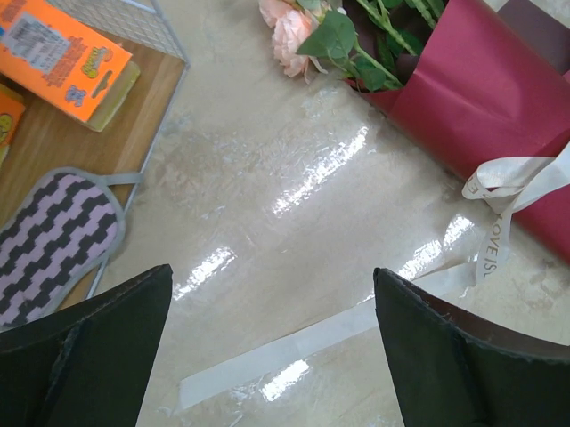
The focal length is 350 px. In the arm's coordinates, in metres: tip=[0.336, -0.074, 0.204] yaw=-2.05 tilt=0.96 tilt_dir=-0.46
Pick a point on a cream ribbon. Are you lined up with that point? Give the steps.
Cream ribbon: at (521, 180)
Where the gripper would land if lowered vertically: (285, 265)
Gap right in the picture ≈ 0.195 m
Gap up in the picture ≈ 0.071 m
Picture right, in the arm's axes = (cos(yaw), sin(yaw)) = (cos(-2.05), sin(-2.05)) = (-0.461, -0.887)
Picture up, in the arm's axes = (-sin(yaw), cos(yaw)) = (0.887, -0.461)
Move = gap right × picture right + gap up × picture up = 0.195 × (-0.461, -0.887) + 0.071 × (0.887, -0.461) = (-0.027, -0.206) m
Goal = tip + move = (0.336, -0.074) + (-0.027, -0.206) = (0.309, -0.280) m
Distance to move = √((-0.027)² + (-0.206)²) = 0.208 m
Lined up (within 0.02 m)? 0.208 ≥ 0.02, so no
